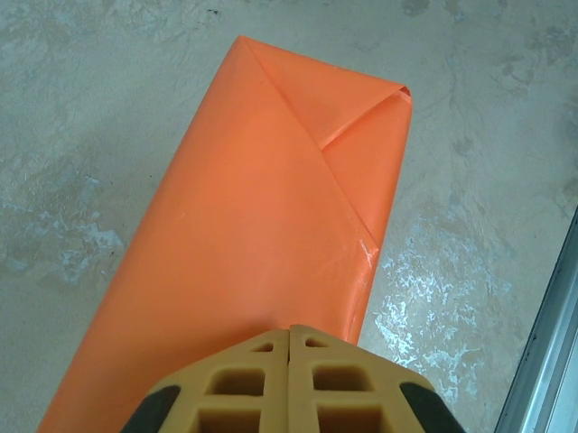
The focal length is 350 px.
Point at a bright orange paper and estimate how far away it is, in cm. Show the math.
Pixel: (257, 239)
Opposite edges: (142, 219), (360, 327)
Size in pixels = √((360 − 142)² + (327 − 219)²) = 243 px
Actual size ≈ 6.9 cm
Distance = focal length × actual size / size in pixels = 350 × 6.9 / 243 = 9.9 cm
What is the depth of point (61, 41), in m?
0.27
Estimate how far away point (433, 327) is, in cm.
26.5
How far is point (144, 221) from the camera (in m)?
0.10
